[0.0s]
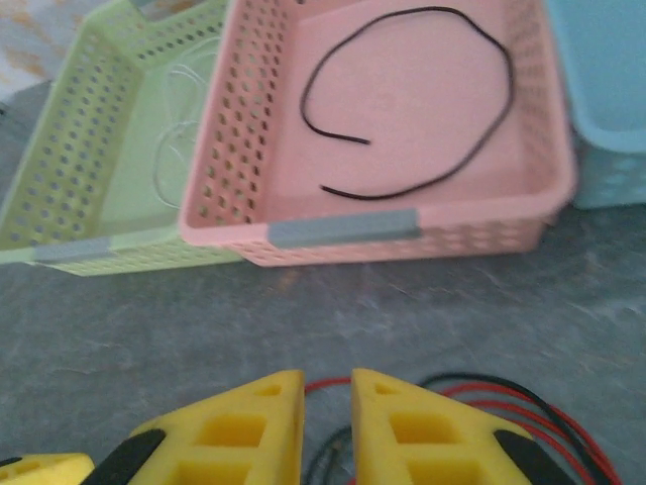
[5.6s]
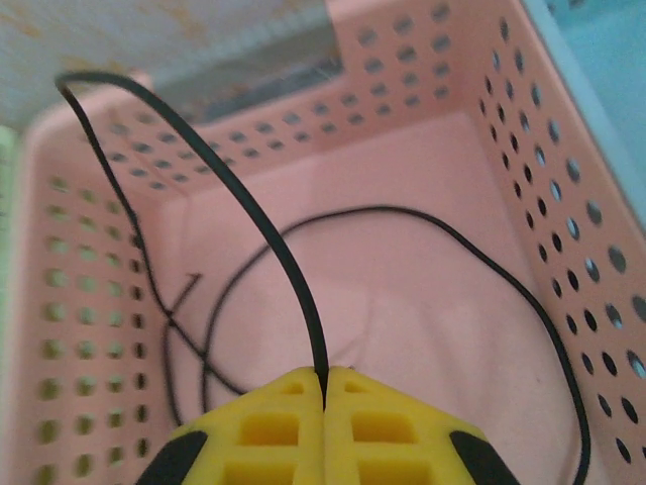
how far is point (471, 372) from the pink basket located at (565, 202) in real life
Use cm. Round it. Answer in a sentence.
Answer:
I'd say 8 cm.
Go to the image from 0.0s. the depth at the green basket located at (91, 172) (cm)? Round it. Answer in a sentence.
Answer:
It's roughly 41 cm from the lens.
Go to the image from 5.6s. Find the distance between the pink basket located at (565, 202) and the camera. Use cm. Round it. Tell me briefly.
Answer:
13 cm or so.
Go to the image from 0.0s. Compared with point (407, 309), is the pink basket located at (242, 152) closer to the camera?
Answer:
nope
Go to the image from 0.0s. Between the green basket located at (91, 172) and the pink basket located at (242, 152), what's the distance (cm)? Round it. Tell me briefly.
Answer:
Approximately 21 cm.
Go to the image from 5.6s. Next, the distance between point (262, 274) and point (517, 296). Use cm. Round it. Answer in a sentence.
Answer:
It's about 13 cm.
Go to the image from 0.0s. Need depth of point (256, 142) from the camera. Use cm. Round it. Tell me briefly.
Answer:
Estimated at 32 cm.
